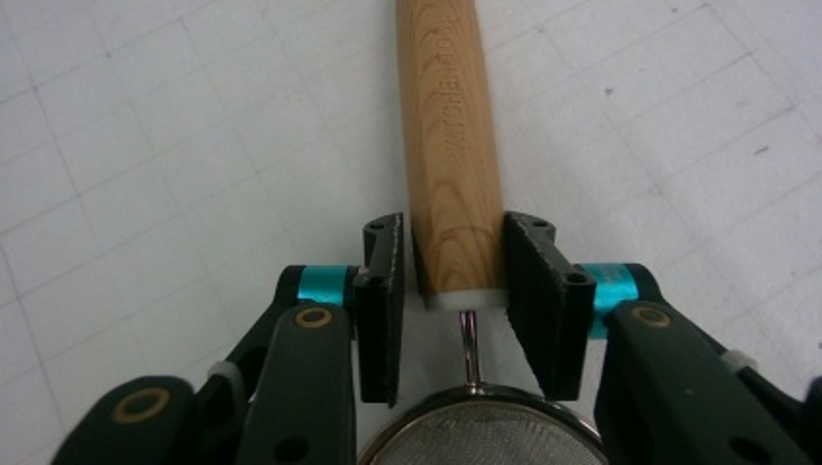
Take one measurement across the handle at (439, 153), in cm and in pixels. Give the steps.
True span ≈ 2.0 cm
Endpoints: (405, 157), (494, 149)
Apparent span = √((494 - 405)² + (157 - 149)²) = 89 px
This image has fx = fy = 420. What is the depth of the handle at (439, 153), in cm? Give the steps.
Depth = focal length × true span / apparent span = 420 × 2.0 / 89 = 9.4 cm
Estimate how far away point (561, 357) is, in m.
0.067
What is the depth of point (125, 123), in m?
0.124
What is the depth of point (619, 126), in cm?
12.0
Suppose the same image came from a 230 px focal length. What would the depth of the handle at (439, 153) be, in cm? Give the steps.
Depth = focal length × true span / apparent span = 230 × 2.0 / 89 = 5.2 cm
